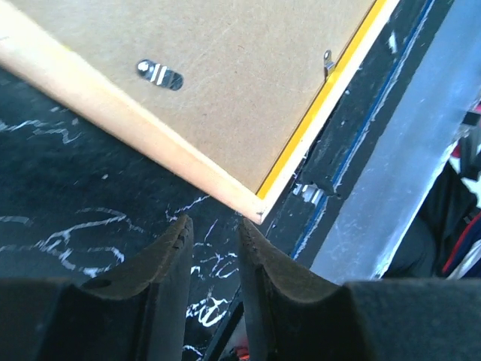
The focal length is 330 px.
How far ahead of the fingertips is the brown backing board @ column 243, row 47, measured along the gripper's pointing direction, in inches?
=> 2.9
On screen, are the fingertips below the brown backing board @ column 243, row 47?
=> yes
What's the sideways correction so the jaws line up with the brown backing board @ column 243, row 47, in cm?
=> right: 1.5
